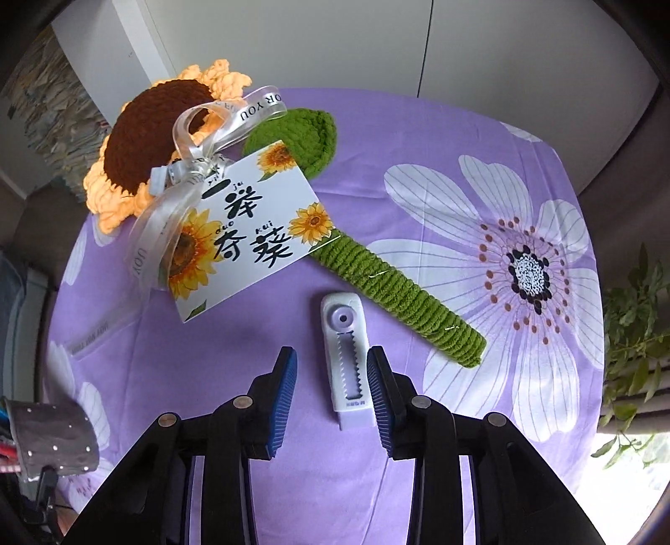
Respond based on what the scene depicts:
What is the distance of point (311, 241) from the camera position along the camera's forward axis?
14.0cm

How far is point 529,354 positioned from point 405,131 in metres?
0.22

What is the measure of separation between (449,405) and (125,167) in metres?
0.30

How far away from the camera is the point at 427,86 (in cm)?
35.6

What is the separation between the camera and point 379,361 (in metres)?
0.10

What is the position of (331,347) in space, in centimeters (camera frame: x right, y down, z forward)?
(-0.1, 3.3, 13.6)

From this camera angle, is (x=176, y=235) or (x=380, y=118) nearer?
(x=176, y=235)

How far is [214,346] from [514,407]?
0.21 metres

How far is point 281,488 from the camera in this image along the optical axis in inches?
4.77

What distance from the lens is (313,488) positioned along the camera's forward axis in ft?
0.40

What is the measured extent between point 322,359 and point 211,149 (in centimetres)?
15.9

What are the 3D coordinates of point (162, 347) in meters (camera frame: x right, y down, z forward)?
(-0.122, 0.043, 0.153)

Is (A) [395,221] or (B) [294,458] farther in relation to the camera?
(A) [395,221]

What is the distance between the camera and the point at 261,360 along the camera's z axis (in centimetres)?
14.9

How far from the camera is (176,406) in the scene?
13.9 centimetres

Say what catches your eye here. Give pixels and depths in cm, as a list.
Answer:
- white plastic slide eraser (348, 365): 13.3 cm
- green crocheted stem (398, 289): 13.5 cm

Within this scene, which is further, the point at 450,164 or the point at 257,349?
the point at 450,164

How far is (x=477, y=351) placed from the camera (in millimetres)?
126
